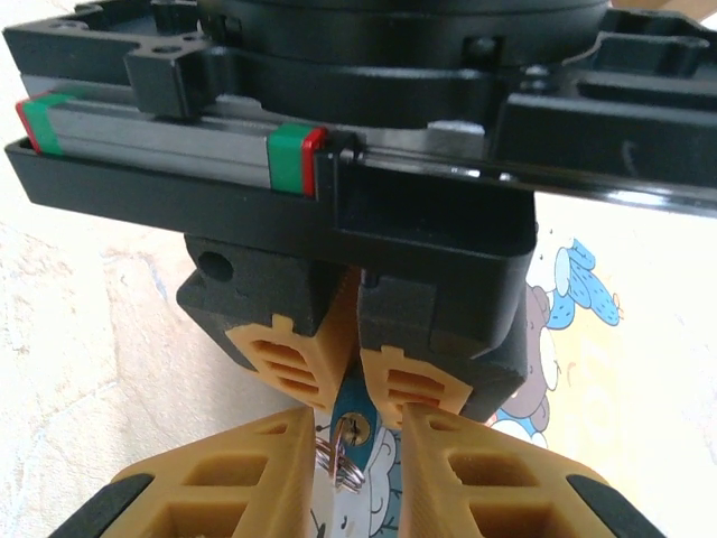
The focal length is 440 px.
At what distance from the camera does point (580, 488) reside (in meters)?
0.06

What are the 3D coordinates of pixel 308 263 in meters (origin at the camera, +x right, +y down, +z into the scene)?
(-0.007, -0.001, 0.062)

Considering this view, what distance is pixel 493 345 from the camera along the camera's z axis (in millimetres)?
62

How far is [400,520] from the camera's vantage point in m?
0.11

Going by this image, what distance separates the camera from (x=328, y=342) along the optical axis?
0.268 feet

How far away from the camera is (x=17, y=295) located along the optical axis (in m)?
0.14

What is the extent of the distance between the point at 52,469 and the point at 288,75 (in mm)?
153

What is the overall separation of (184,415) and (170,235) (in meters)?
0.07

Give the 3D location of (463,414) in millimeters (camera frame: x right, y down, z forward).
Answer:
(20, 29, 86)

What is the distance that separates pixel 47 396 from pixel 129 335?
0.100 ft

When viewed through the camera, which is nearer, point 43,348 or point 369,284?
point 369,284

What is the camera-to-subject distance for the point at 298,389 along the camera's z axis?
0.10m

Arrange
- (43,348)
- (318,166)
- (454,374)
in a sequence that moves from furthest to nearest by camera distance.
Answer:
(43,348)
(454,374)
(318,166)

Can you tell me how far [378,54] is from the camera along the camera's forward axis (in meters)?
0.04

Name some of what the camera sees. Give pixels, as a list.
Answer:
- tin [606,371]
- padlock [362,404]
- ring [341,462]

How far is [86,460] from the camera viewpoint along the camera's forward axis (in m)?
0.14

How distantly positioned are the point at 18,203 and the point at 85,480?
97 mm

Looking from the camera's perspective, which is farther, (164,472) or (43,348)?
(43,348)
